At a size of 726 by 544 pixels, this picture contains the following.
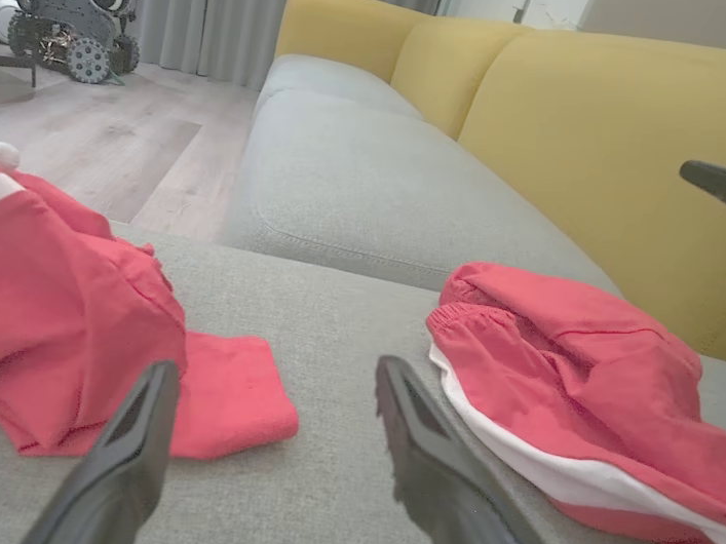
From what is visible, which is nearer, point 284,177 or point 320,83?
point 284,177

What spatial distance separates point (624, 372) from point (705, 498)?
9.6 cm

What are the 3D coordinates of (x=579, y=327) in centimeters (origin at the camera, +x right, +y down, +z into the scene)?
(13.7, 3.7, 34.8)

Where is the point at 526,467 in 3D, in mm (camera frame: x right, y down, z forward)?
(85, 103, 270)

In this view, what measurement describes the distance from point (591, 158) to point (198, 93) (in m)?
2.428

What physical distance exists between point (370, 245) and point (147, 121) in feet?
5.984

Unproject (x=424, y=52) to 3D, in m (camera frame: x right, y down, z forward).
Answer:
(0.240, -0.895, 2.240)

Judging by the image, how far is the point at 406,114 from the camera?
1.705m

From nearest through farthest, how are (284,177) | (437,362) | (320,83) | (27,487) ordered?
1. (27,487)
2. (437,362)
3. (284,177)
4. (320,83)

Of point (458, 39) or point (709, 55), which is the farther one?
point (458, 39)

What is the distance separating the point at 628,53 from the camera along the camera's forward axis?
3.479ft

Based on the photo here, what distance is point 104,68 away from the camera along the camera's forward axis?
7.864 ft

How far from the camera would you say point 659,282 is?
779 millimetres

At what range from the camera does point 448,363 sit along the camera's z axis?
0.340m

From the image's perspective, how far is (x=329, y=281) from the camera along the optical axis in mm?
434

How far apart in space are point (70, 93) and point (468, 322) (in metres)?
2.419

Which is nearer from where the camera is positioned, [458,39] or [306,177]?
[306,177]

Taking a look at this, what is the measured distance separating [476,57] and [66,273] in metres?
1.697

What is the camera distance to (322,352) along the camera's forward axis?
1.061 ft

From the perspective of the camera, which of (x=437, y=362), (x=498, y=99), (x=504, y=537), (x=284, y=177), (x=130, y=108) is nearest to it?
(x=504, y=537)

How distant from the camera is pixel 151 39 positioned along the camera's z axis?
3274 millimetres

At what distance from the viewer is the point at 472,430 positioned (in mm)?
292

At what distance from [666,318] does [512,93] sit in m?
0.828
